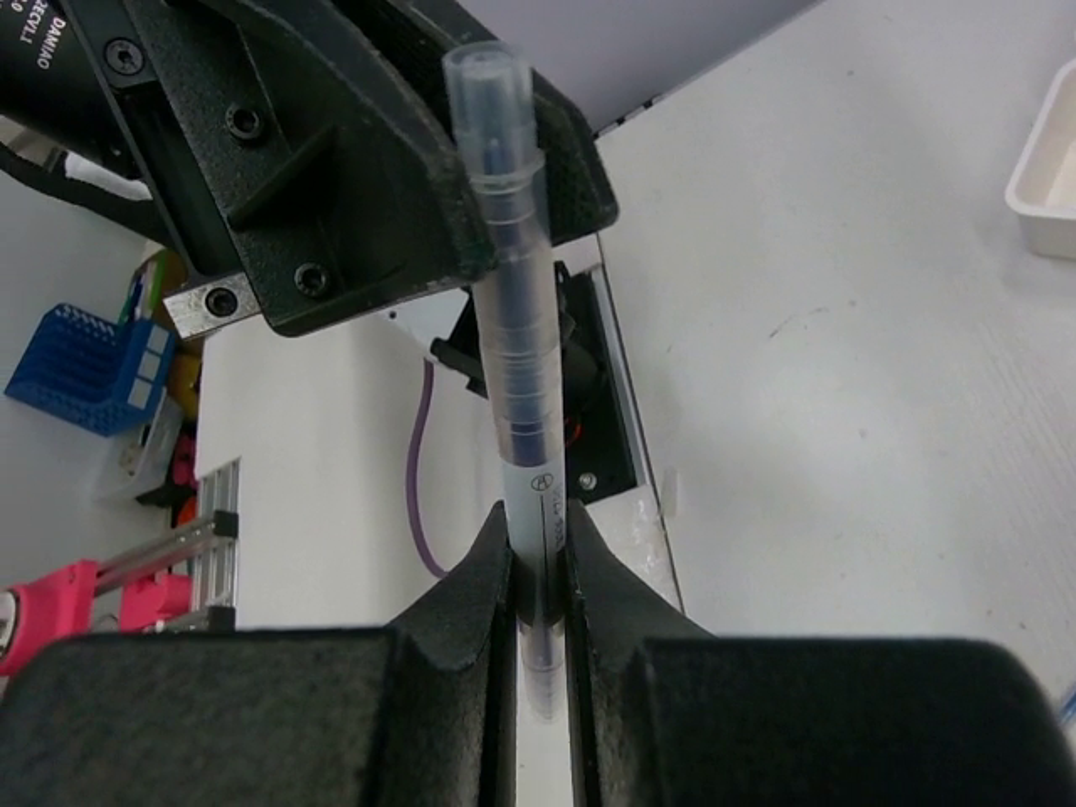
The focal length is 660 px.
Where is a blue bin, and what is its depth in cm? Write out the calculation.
Position in the image: (88, 370)
Edge pixels: (32, 339), (162, 393)
Apparent size = √((162 - 32)² + (393 - 339)²) = 141 px
Real size ≈ 41.9 cm
Depth = focal length · real size / apparent size = 660 · 41.9 / 141 = 196.1 cm
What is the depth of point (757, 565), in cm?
43.7
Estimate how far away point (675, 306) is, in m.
0.53
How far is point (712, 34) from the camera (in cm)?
59.5
